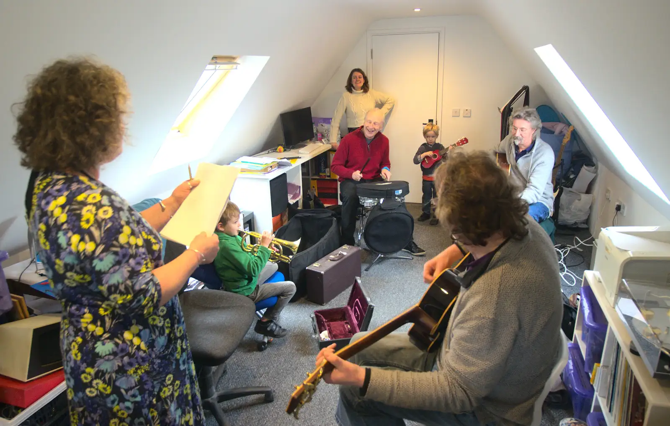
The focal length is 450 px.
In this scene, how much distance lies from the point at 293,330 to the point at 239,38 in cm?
164

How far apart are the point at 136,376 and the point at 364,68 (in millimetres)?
4038

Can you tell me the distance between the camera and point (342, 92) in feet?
15.8

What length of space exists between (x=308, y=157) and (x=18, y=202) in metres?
2.42

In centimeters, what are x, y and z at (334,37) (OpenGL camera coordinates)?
(-1, 146, -376)

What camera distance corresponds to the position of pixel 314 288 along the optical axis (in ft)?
9.33

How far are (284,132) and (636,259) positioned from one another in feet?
10.2

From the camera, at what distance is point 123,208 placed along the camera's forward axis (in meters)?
1.14

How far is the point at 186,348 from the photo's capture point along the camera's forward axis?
55.6 inches

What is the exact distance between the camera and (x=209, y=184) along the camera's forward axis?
4.87ft

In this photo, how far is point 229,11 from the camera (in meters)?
2.08

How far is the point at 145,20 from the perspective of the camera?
1.67 m

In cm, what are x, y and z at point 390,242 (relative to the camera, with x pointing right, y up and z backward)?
(41, -22, -333)

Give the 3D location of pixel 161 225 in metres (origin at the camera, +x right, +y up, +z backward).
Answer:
(-0.59, -0.04, -1.54)

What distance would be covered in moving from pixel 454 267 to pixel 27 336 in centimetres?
142

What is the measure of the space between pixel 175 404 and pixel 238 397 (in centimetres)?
75

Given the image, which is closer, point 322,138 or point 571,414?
point 571,414

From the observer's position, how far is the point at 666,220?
97.7 inches

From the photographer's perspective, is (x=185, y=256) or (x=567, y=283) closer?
(x=185, y=256)

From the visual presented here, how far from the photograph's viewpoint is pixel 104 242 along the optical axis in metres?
1.08

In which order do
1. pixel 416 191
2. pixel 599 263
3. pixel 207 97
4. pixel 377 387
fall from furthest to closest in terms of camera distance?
pixel 416 191
pixel 207 97
pixel 599 263
pixel 377 387

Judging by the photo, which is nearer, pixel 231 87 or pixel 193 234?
pixel 193 234

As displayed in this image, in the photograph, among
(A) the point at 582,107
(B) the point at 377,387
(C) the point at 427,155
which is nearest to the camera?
(B) the point at 377,387
